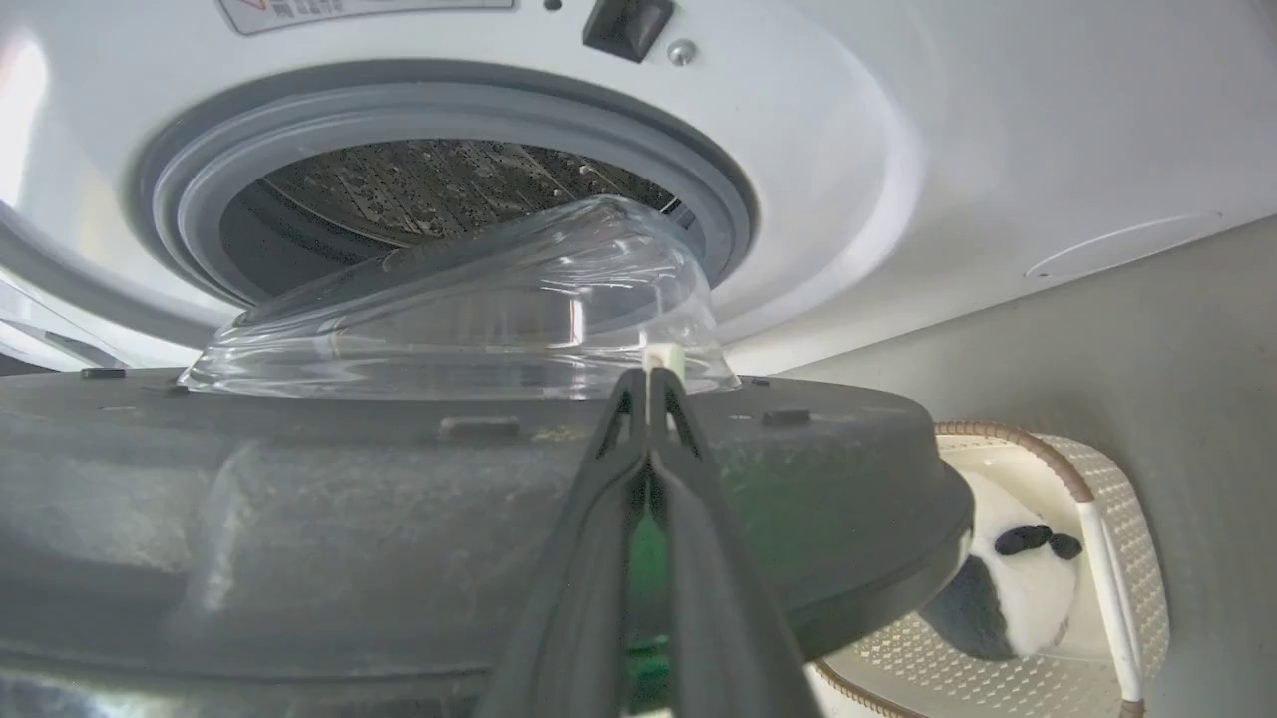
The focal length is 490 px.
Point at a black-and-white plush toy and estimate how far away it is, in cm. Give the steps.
Location: (1000, 609)
Edges: (981, 659), (1027, 508)
Span in pixels = √((1027 − 981)² + (659 − 508)²) = 158 px
Actual span ≈ 13.2 cm
Distance = focal length × actual span ÷ span in pixels = 490 × 13.2 ÷ 158 = 40.9 cm
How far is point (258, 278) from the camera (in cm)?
27.4
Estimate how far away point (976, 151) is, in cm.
18.7
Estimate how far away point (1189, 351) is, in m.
0.36
